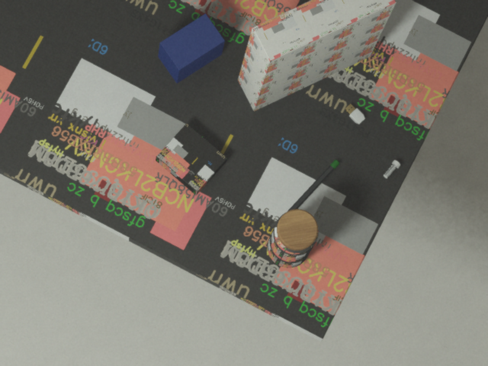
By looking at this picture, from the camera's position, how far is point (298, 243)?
301.3 centimetres

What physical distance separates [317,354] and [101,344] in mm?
403

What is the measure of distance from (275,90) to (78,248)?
89.1cm

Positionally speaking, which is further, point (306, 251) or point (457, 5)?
point (457, 5)

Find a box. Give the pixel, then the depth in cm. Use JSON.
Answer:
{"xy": [191, 158], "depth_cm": 314.7}

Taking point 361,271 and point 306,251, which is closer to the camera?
point 306,251

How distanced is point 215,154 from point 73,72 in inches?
9.98

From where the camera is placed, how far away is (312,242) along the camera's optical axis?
3.016 m

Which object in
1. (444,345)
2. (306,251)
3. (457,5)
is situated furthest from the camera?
(444,345)

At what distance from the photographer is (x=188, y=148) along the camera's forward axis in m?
3.150

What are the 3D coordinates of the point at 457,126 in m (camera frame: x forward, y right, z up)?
(4.015, 0.409, 0.108)

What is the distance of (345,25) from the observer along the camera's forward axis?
9.685 ft

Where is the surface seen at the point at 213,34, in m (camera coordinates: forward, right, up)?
(3.143, -0.046, 0.223)

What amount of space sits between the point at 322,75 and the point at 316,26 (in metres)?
0.251

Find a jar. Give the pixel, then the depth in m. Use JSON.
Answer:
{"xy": [293, 238], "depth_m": 3.014}

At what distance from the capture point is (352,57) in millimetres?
3176

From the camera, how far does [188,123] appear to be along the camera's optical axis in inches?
125.51

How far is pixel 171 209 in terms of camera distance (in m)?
3.156

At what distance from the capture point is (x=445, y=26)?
3254 mm
